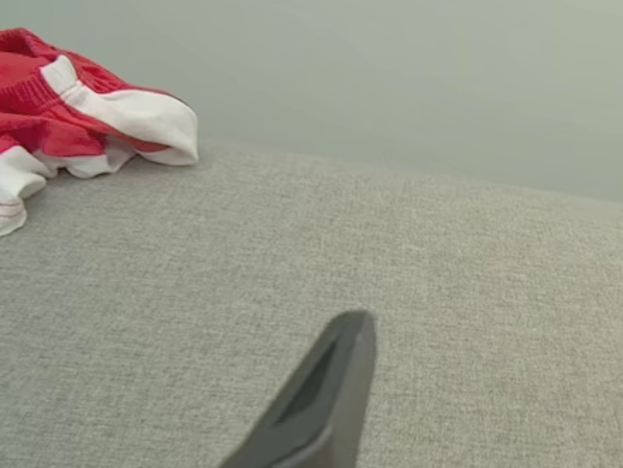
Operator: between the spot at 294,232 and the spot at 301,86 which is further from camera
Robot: spot at 301,86
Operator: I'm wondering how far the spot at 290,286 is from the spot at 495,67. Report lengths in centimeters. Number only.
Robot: 46.1
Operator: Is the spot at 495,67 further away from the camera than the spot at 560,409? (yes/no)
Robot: yes
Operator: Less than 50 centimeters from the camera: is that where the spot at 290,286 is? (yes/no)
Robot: yes
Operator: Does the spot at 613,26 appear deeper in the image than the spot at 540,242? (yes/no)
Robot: yes
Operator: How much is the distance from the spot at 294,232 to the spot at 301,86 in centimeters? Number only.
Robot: 40.6
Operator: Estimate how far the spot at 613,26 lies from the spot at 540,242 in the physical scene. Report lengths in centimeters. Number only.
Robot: 39.1
